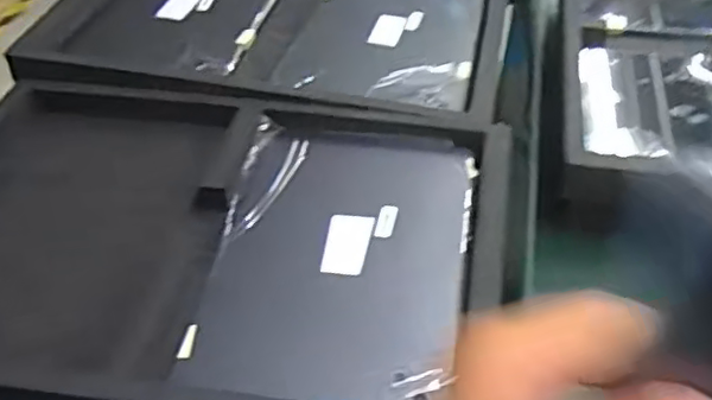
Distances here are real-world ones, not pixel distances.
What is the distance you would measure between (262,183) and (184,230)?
0.229ft

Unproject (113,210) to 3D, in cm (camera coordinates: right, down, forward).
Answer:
(-18.0, 0.8, 55.1)

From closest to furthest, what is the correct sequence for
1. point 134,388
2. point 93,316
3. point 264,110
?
point 134,388, point 93,316, point 264,110

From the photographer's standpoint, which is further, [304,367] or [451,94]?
[451,94]

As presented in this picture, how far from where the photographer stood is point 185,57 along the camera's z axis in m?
0.665

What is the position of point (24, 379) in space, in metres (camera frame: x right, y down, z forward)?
(-0.186, 0.100, 0.421)

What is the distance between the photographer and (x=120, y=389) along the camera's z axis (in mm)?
413

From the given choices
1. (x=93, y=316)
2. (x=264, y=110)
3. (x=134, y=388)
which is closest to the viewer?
(x=134, y=388)

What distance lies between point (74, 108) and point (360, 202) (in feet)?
0.863

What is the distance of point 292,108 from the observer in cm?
59.6

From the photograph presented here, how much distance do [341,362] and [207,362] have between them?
0.082 meters

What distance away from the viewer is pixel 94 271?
50.8cm

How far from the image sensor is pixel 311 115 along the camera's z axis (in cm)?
59.6

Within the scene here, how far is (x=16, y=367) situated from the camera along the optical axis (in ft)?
1.407

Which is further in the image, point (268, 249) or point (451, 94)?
point (451, 94)

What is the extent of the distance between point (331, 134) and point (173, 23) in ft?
0.749

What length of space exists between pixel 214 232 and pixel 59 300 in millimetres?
109

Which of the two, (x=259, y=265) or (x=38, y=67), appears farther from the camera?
(x=38, y=67)

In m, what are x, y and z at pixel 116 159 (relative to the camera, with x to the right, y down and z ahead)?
(-0.189, -0.032, 0.588)

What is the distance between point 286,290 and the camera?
48.3cm

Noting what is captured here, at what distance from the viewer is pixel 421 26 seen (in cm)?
71.7

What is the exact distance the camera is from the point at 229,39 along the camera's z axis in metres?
0.673

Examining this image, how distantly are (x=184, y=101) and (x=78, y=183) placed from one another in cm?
10.7
